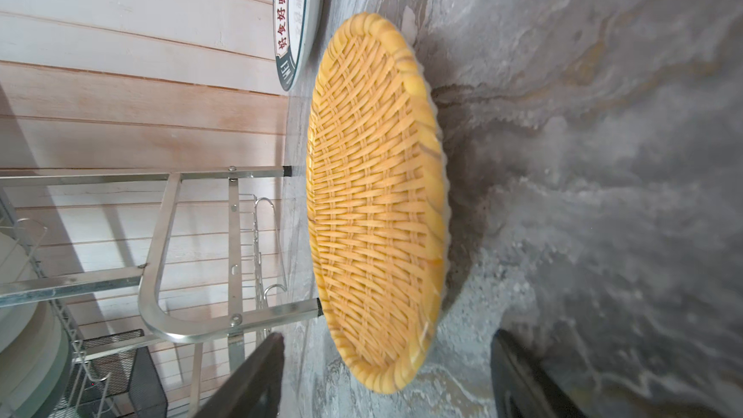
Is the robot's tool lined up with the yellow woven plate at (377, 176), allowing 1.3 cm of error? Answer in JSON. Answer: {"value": false}
